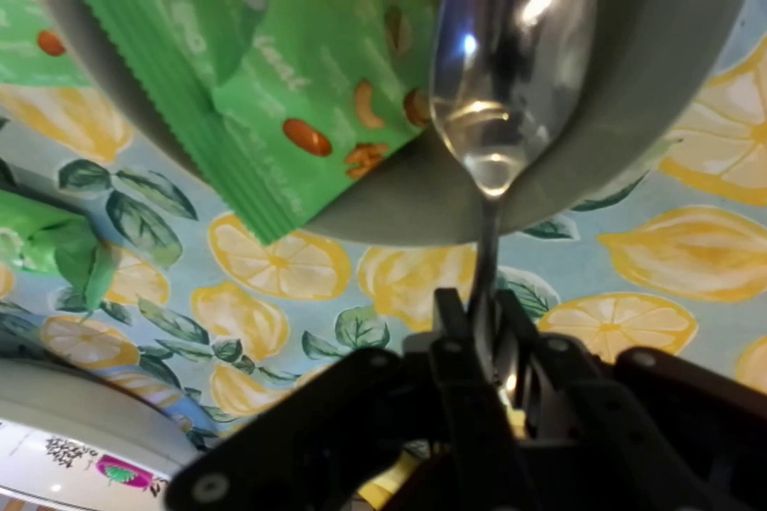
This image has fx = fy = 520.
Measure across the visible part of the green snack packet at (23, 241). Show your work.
Actual size: about 3.8 cm
Edges: (10, 265), (45, 204)
Size in the image = sqrt((45 - 10)^2 + (265 - 204)^2) = 70 px
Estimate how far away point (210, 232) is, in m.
0.28
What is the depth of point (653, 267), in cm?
24.5
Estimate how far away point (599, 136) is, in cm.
12.9
